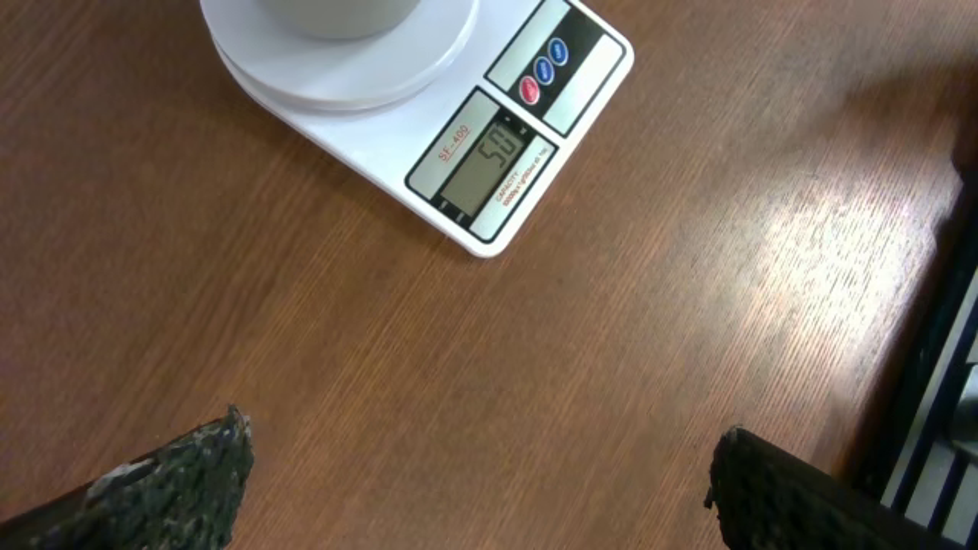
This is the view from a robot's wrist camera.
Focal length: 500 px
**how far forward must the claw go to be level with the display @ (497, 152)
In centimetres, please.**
19.6 centimetres

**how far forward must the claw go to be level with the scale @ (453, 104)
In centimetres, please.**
20.6 centimetres

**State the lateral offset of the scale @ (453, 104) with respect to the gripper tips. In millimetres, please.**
19 millimetres to the left

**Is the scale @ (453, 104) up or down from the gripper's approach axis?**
up

